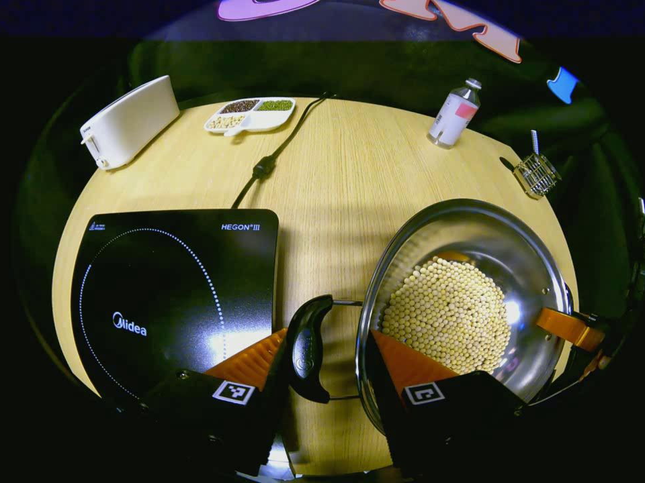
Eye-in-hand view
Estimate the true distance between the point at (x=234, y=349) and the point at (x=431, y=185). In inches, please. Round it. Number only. 13
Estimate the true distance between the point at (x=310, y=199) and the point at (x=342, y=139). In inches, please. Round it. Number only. 6
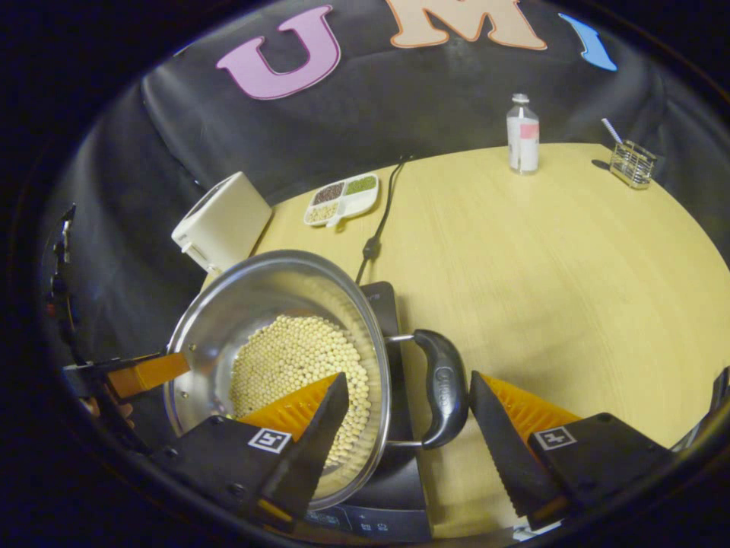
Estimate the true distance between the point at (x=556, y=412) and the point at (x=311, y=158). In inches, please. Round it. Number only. 27
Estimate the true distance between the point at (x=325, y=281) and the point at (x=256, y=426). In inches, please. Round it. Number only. 6
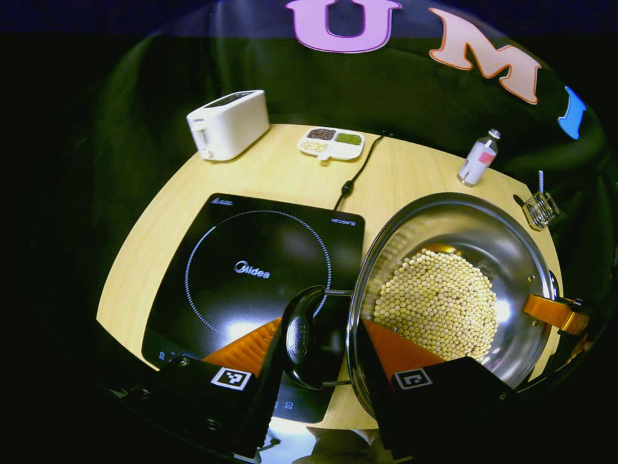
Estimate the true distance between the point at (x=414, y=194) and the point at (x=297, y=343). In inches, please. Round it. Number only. 16
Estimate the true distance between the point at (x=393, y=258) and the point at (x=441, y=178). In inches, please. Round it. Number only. 15
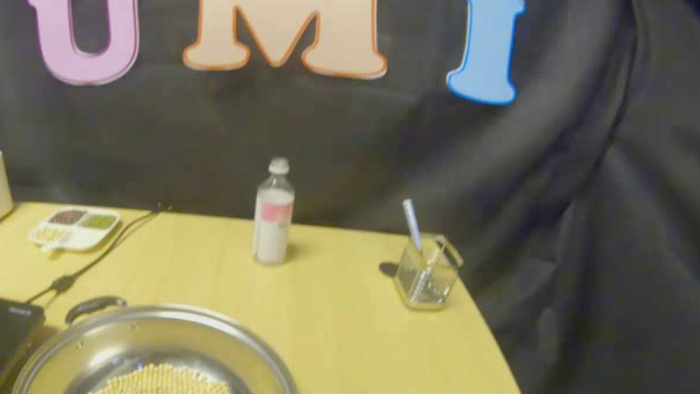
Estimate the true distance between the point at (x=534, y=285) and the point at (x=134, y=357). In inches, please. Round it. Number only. 35
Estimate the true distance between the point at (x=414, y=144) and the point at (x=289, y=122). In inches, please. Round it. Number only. 10
